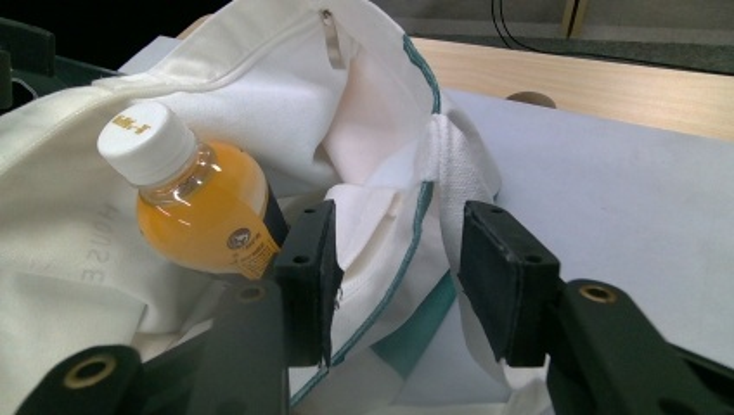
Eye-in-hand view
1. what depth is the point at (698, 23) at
125.7 cm
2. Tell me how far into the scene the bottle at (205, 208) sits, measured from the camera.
15.5 cm
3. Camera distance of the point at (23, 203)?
16.5 cm
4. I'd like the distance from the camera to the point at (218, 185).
15.8 cm
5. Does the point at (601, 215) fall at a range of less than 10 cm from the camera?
No
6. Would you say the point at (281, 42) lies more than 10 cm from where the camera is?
Yes
